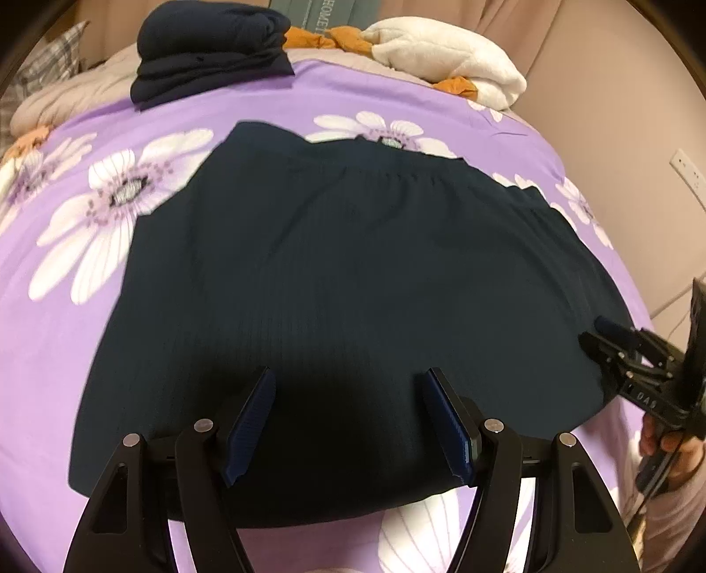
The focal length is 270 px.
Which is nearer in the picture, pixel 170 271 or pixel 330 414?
pixel 330 414

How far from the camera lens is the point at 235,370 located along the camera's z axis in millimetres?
127

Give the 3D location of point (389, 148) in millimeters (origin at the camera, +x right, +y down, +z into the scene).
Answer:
(47, -193, 302)

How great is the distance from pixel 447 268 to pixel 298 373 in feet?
0.427

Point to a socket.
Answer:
(686, 169)

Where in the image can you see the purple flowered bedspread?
(66, 352)

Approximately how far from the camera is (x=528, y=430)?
133 millimetres

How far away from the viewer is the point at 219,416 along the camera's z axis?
7.5 cm

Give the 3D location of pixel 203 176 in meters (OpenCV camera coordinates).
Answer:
(-0.123, -0.104, 0.184)

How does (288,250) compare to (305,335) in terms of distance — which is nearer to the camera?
(305,335)

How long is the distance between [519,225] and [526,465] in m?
0.268

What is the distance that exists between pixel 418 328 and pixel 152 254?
7.33 inches

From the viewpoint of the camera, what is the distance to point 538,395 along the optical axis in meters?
0.149

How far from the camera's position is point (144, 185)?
197 millimetres

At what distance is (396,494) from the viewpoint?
11.0cm

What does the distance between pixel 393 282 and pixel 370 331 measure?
41mm

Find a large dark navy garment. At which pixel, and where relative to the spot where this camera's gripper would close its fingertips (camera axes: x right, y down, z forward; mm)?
[353,264], offset (1, -59, 47)

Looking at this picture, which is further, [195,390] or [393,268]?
[393,268]

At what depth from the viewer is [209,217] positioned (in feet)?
0.573

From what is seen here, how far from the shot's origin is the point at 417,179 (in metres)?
0.252
